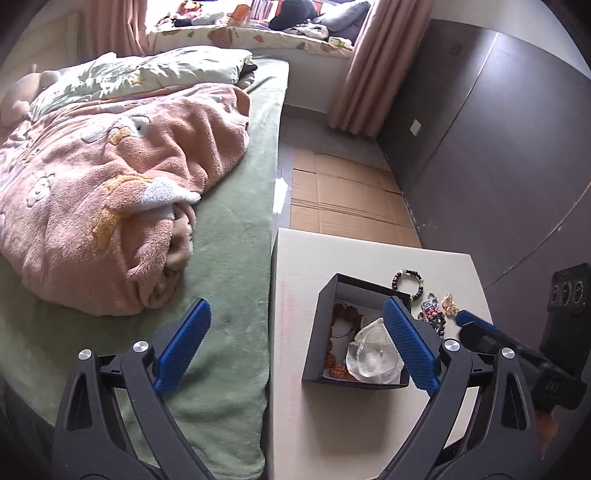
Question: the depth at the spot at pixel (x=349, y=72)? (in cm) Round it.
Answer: 116 centimetres

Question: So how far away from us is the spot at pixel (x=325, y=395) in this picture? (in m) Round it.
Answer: 0.21 metres

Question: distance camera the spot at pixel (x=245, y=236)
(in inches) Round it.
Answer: 12 inches

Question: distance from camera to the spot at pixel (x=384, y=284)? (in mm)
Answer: 323 millimetres

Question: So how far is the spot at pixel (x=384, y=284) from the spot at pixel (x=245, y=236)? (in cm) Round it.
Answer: 22 centimetres

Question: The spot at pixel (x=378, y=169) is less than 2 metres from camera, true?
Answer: yes

